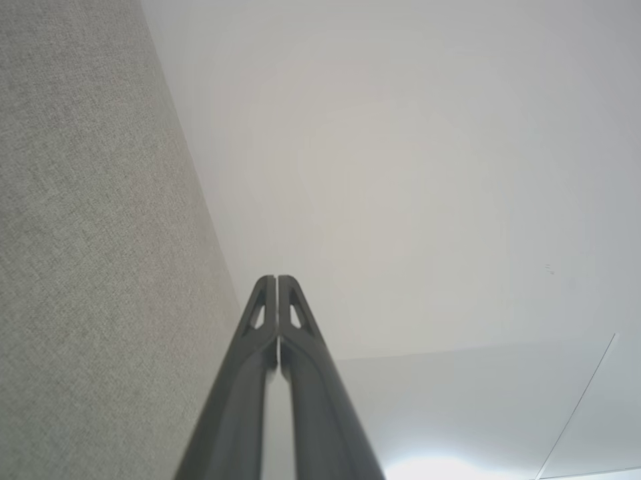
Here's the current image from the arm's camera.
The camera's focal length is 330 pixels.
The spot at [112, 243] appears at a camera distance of eighteen centimetres.
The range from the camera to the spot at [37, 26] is fourteen centimetres.
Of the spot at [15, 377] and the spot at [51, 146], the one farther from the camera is the spot at [51, 146].
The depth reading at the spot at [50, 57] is fifteen centimetres.
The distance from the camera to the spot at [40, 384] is thirteen centimetres.
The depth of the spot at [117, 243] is nineteen centimetres.
